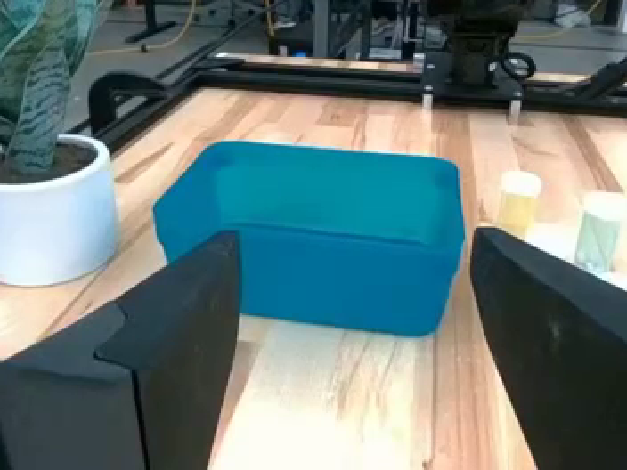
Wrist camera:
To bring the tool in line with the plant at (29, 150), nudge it left.
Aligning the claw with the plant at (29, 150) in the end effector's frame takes 19.5 cm to the left and 7.0 cm down.
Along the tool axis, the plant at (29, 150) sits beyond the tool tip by 25.6 cm.
